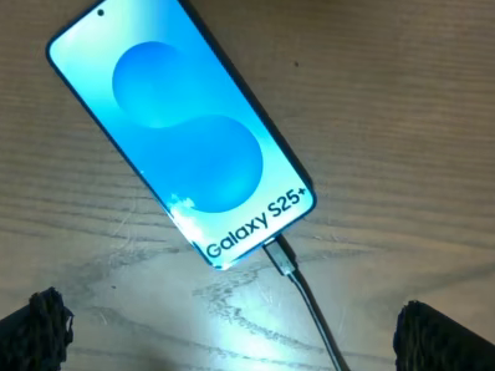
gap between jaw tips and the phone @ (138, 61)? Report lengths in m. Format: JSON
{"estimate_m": 0.158}
